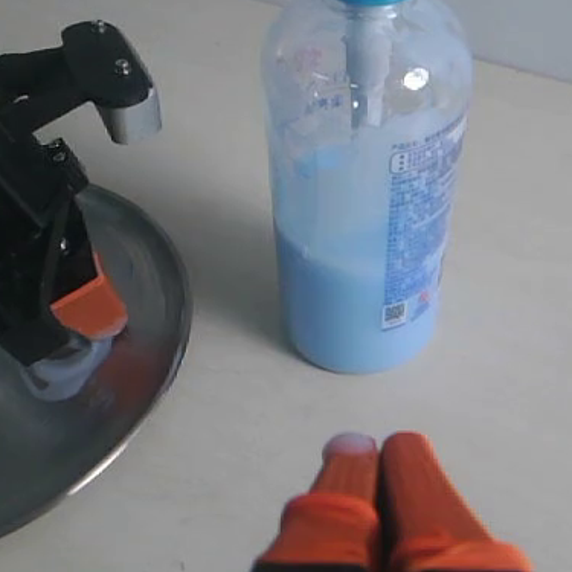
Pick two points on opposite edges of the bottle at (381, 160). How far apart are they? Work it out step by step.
True span ≈ 7.5 cm
Edge pixels: (270, 160), (456, 160)
Apparent span = 456 - 270 = 186 px
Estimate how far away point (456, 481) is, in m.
0.342
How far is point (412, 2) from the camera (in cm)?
27.6
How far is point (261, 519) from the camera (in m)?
0.328
